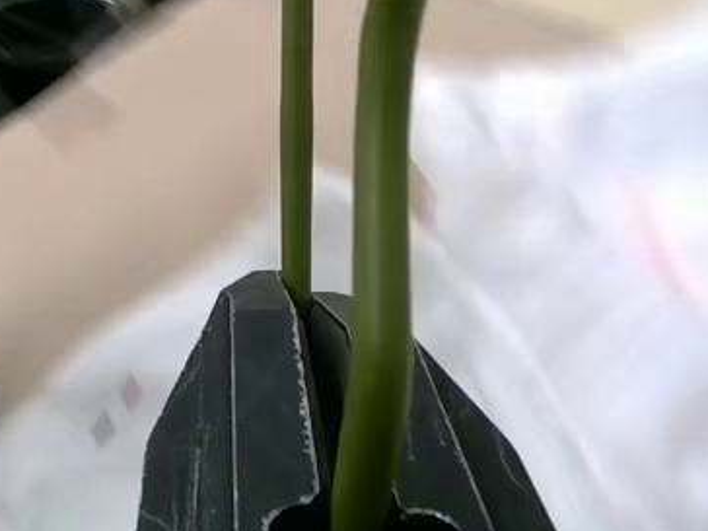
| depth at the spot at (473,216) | 13.3 inches |
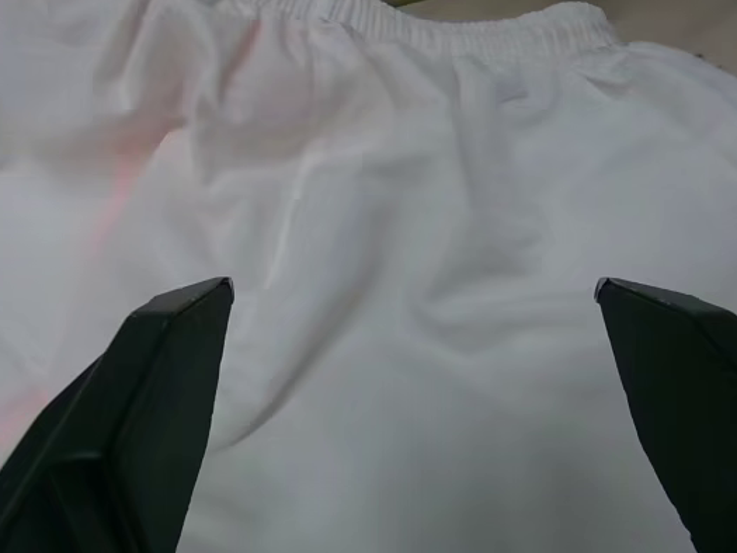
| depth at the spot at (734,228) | 7.3 inches |
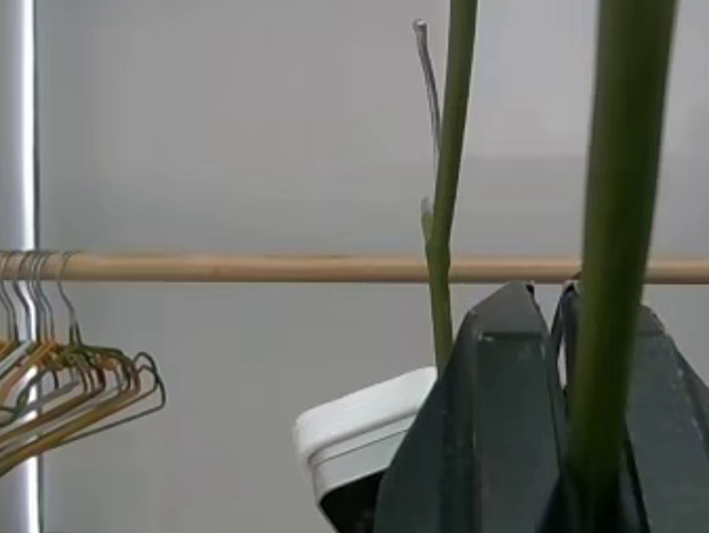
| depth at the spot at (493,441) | 2.6 inches |
